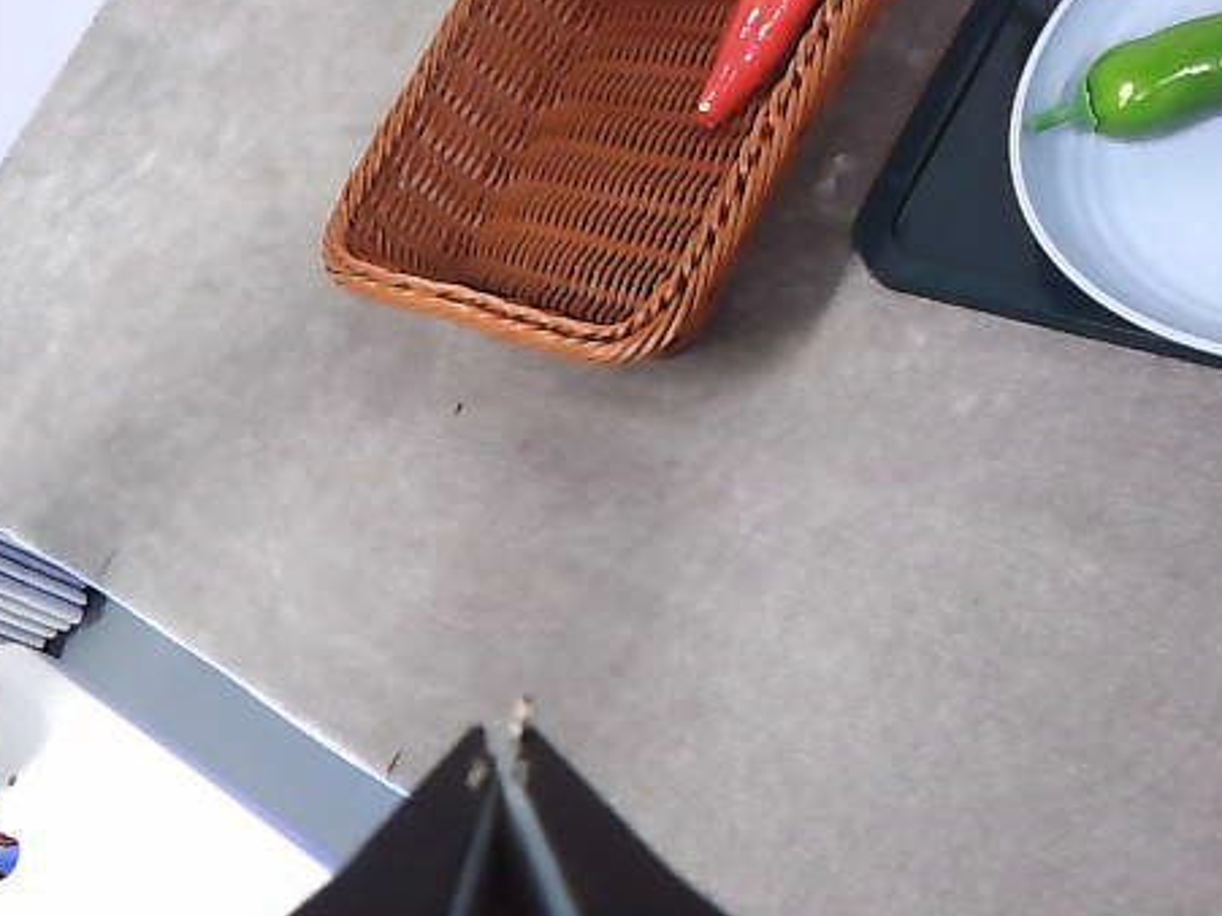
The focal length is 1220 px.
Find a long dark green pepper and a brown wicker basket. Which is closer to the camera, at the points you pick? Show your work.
Long dark green pepper: at (1212, 60), depth ≈ 38.4 cm
Brown wicker basket: at (535, 177), depth ≈ 55.1 cm
Compare the depths: 38.4 < 55.1
Answer: long dark green pepper
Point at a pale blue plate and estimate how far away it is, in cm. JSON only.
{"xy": [1212, 256], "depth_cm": 38.8}
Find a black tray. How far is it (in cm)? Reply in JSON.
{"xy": [941, 201], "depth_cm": 44.7}
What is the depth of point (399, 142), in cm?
52.7
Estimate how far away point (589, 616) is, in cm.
46.2
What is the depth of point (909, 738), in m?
0.384
